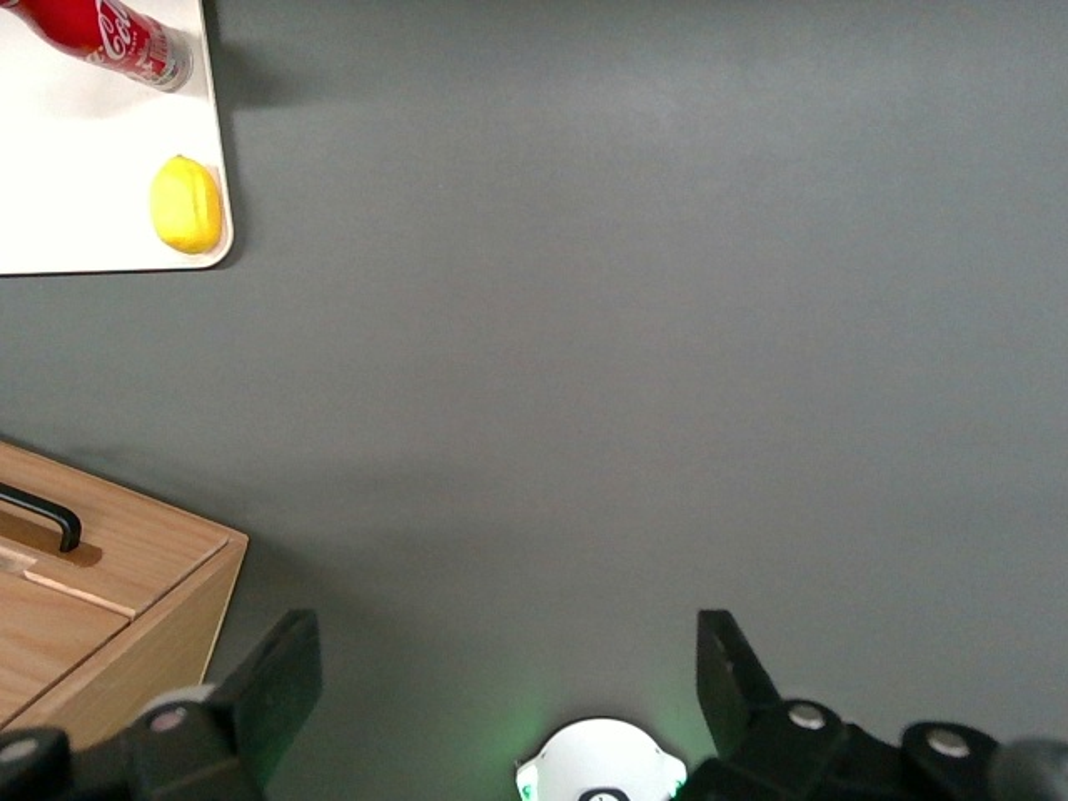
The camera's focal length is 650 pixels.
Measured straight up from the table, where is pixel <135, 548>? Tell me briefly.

Relative to the table, the height of pixel <135, 548> is 8.4cm.

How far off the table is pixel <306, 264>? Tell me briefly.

Relative to the table, the height of pixel <306, 264> is 0.0cm.

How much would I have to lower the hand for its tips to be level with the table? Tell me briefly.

The tool tip's height over the table is 47.4cm.

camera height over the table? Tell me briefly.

The camera is 61.2cm above the table.

